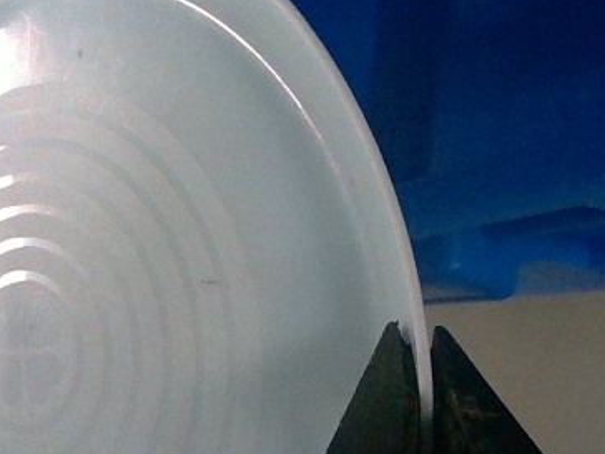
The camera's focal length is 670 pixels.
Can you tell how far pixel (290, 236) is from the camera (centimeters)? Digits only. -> 10.8
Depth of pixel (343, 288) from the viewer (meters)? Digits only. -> 0.104
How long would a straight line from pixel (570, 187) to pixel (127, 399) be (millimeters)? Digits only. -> 90
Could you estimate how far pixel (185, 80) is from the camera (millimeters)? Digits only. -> 125
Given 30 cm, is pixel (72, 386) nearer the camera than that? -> yes
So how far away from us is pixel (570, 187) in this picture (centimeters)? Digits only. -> 11.3
